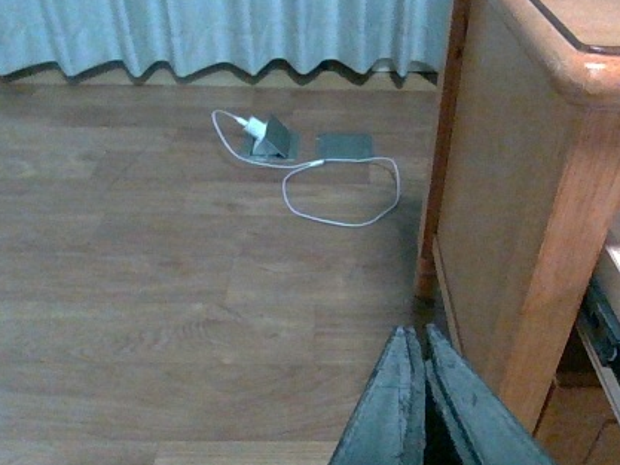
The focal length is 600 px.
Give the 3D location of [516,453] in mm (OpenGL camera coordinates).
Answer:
(24, -26, -68)

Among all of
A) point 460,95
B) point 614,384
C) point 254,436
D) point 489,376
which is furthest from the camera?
point 254,436

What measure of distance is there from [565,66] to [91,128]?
127.5cm

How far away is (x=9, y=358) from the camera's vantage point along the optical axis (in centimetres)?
82.7

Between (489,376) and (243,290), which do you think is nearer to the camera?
(489,376)

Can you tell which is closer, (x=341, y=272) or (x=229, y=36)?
(x=341, y=272)

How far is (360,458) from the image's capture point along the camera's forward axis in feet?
0.227

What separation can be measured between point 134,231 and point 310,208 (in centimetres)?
31.4

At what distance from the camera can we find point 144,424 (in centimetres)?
73.5

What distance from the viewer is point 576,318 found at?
382mm

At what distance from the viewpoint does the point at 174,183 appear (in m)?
1.185

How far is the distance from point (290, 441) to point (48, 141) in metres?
0.931

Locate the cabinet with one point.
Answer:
(515, 152)

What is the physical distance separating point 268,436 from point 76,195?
2.170 ft

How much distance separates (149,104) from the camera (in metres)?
1.485

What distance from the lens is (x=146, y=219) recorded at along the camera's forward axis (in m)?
1.084

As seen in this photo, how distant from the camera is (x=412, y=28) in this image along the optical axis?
1509mm

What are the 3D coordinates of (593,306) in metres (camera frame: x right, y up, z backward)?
(0.175, -0.046, -0.354)
